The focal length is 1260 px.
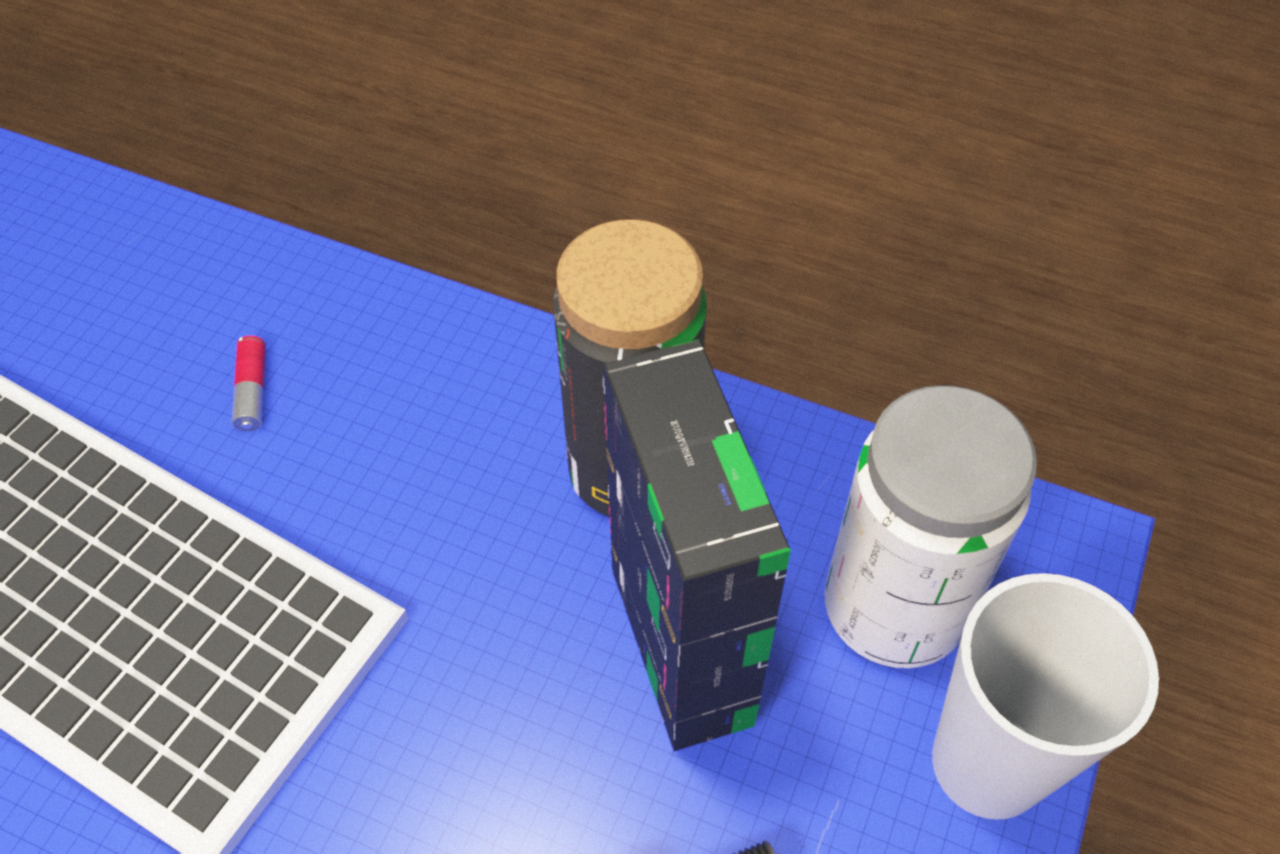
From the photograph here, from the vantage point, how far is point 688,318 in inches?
19.12

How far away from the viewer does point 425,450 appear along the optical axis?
0.62m

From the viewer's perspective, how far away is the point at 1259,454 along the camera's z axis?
4.639ft

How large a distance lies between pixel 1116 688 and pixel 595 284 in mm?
245

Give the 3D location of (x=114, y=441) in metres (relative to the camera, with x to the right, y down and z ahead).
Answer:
(-0.253, 0.007, 0.607)

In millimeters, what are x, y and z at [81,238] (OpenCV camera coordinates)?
(-308, -104, 695)

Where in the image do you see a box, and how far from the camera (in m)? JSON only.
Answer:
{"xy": [691, 541], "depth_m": 0.407}

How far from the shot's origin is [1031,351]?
149.4 cm

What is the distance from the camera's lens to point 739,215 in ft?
5.30

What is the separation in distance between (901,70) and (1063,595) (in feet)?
4.71

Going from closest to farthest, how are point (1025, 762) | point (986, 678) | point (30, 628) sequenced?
point (1025, 762)
point (986, 678)
point (30, 628)

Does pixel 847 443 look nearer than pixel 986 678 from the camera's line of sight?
No

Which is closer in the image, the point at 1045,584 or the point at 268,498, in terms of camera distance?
the point at 1045,584

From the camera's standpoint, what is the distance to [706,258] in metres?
1.58

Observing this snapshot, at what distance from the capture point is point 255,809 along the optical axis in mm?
511

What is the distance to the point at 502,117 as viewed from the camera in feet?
5.63

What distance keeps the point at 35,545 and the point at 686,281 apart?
32.4 cm

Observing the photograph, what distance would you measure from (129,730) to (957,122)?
4.764ft

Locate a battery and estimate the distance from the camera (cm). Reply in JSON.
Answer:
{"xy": [248, 384], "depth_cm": 62.3}
